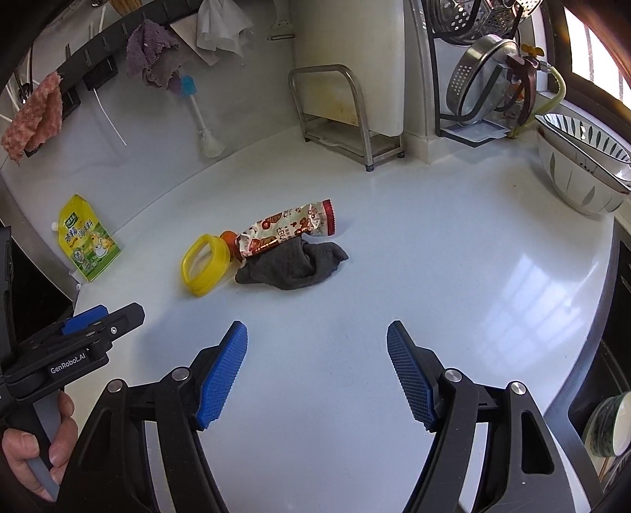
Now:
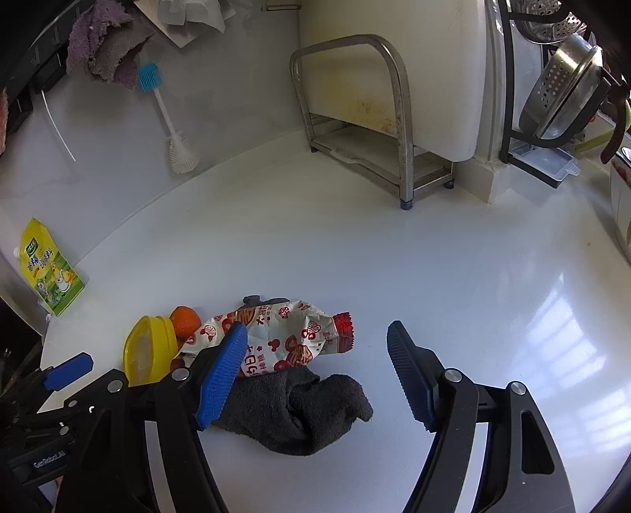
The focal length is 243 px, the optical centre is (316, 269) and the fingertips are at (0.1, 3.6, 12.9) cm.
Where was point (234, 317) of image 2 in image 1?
[269, 219]
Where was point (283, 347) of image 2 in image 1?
[298, 224]
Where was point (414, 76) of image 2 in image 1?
[364, 89]
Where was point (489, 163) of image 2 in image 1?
[426, 138]
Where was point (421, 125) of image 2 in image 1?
[371, 117]
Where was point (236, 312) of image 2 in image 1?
[270, 217]
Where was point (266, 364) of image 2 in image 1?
[290, 232]
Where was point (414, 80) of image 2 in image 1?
[365, 91]
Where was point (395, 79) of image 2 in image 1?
[354, 91]
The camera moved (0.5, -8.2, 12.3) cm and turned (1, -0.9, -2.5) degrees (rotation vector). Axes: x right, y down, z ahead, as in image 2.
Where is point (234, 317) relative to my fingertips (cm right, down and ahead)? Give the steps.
Match in image 1: (269, 219)
Lens distortion: small
With the camera's turn undone = (269, 219) rotated by (-1, 0.9, 2.5) degrees = (275, 222)
Disparity in y = 222 − 317 = -95 px
Pixels from centre = 222 − 269 = -47 px
Depth = (focal length × move down − pixels from centre × move ahead) ÷ disparity = (243 × (-8.2) − (-47) × 12.3) ÷ (-95) = (-1992.6 − (-578.1)) ÷ (-95) = -1414.5 ÷ (-95) = 14.9 cm
Right of the camera ≈ -5.3 cm
Down from the camera ≈ 3.1 cm
Offset = (right, down, depth) − fingertips = (-5.3, 3.1, 14.9) − (0.1, 3.6, 12.9) = (-5.4, -0.5, 2.0) cm
Is that point where the fingertips would close? no
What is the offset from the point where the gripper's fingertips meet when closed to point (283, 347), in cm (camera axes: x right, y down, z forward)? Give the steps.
Match in image 1: (298, 224)
Lens distortion: small
With the camera's turn undone = (298, 224) rotated by (-1, 0.9, 2.5) degrees = (304, 228)
Disparity in y = 228 − 347 = -119 px
Pixels from centre = 228 − 269 = -41 px
Depth = (focal length × move down − pixels from centre × move ahead) ÷ disparity = (243 × (-8.2) − (-41) × 12.3) ÷ (-119) = (-1992.6 − (-504.3)) ÷ (-119) = -1488.3 ÷ (-119) = 12.5 cm
Right of the camera ≈ -1.8 cm
Down from the camera ≈ 4.2 cm
Offset = (right, down, depth) − fingertips = (-1.8, 4.2, 12.5) − (0.1, 3.6, 12.9) = (-1.9, 0.6, -0.4) cm
Is that point where the fingertips would close? yes
